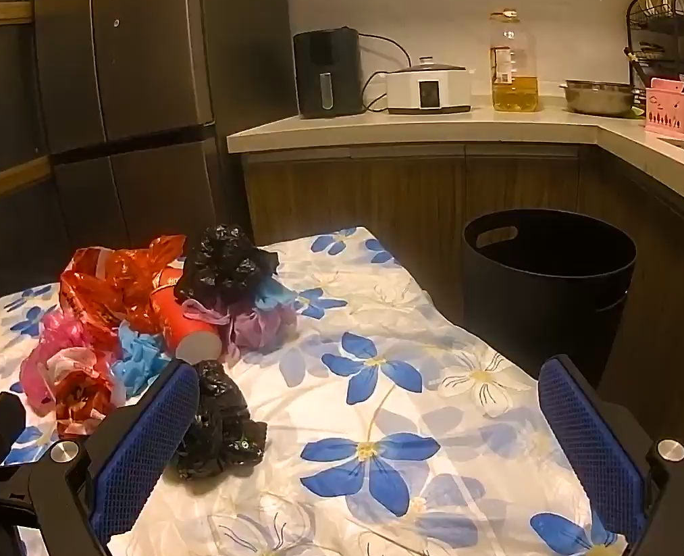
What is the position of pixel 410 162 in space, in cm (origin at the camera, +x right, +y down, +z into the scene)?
(16.9, -28.8, 100.8)

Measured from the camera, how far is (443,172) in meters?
1.00

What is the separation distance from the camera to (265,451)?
322 mm

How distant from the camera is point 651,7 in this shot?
83.4 centimetres

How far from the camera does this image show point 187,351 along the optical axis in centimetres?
39.2

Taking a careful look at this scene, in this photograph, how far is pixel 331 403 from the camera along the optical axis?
364 mm

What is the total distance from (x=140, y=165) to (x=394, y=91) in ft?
2.58

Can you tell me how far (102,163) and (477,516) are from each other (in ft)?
4.24

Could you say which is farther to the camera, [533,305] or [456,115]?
[456,115]

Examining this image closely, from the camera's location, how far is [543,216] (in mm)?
550

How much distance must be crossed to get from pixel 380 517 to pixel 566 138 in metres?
0.92

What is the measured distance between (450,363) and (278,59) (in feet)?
4.33

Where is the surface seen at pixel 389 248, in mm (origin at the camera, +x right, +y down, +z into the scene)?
(129, -80, 1125)

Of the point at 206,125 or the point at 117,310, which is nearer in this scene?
the point at 117,310

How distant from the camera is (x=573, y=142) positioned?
0.87 meters

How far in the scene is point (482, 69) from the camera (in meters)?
1.31

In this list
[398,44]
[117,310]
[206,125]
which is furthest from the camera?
[398,44]
